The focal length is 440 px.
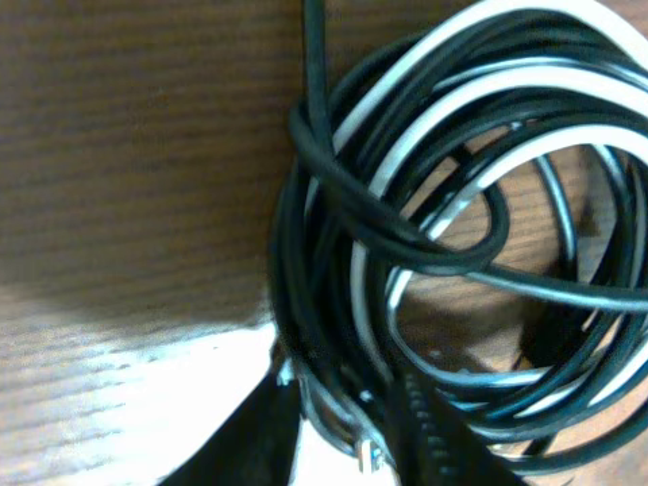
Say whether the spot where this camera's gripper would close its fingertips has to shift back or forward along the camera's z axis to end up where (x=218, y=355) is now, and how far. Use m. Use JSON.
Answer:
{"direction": "forward", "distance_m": 0.018}

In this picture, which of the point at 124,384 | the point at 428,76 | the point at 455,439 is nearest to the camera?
the point at 455,439

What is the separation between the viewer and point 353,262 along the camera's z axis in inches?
3.82

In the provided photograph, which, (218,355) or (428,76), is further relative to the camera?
(218,355)

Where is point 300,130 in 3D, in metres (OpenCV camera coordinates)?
(-0.005, -0.022, 0.087)

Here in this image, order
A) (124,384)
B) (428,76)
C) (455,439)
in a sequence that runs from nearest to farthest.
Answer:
(455,439)
(428,76)
(124,384)

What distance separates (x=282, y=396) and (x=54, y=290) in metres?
0.057

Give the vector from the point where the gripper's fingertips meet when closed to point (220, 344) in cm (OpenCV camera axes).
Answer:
(-3.0, -0.8, 1.7)

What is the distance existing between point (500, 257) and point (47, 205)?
0.372 ft

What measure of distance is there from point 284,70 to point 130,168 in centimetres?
4.0

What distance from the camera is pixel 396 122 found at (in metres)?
0.087

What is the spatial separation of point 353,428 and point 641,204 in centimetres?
9.6

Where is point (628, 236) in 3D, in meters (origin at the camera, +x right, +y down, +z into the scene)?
(0.081, -0.002, 0.113)

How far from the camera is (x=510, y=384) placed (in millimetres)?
116

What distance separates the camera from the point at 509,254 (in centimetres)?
12.4

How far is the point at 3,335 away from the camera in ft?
0.330

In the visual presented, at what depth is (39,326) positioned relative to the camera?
0.333 feet

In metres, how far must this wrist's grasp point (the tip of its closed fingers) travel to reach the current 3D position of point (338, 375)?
0.007

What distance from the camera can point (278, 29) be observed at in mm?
95

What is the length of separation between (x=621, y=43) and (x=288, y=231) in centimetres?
8.3

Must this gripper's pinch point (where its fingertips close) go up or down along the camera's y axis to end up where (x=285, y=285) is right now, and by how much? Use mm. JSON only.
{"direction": "up", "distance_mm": 24}

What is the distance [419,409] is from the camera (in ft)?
0.248

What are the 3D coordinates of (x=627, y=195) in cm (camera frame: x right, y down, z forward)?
(8.0, -1.3, 11.1)

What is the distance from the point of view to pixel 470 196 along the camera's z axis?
0.096 m

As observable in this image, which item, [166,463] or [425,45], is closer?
[425,45]

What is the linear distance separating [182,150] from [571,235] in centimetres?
10.8

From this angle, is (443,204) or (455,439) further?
(443,204)
